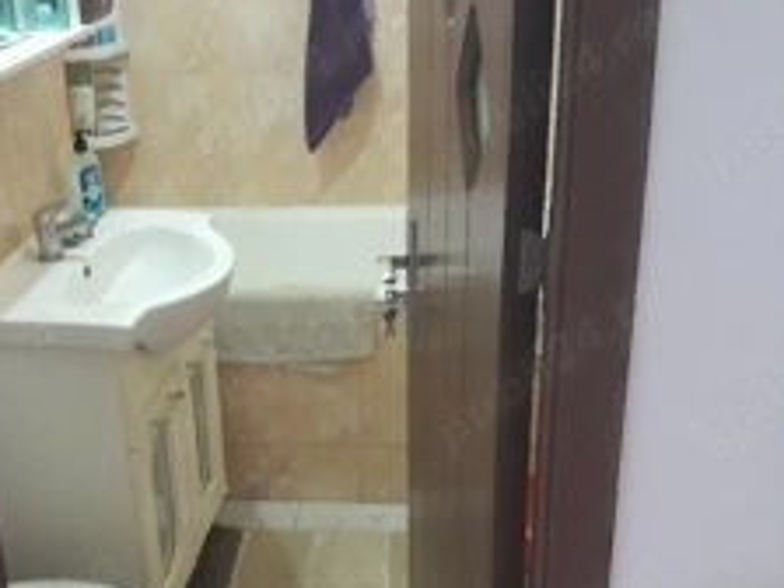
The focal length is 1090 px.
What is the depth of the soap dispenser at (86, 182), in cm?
245.3
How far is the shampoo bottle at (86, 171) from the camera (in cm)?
245.3
